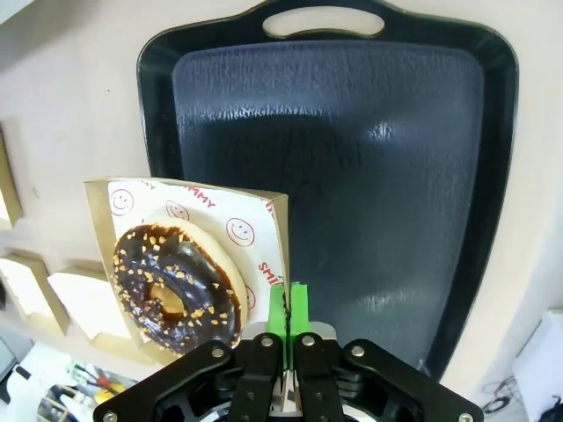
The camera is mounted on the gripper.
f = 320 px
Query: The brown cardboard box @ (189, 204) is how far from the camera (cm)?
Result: It's roughly 15.8 centimeters from the lens.
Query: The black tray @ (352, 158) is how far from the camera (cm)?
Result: It's roughly 24.3 centimeters from the lens.
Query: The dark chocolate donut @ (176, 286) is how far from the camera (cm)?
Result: It's roughly 15.9 centimeters from the lens.
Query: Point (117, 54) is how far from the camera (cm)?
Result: It's roughly 23.7 centimeters from the lens.
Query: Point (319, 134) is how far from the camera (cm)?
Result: It's roughly 23.9 centimeters from the lens.
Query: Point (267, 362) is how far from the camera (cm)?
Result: It's roughly 10.2 centimeters from the lens.
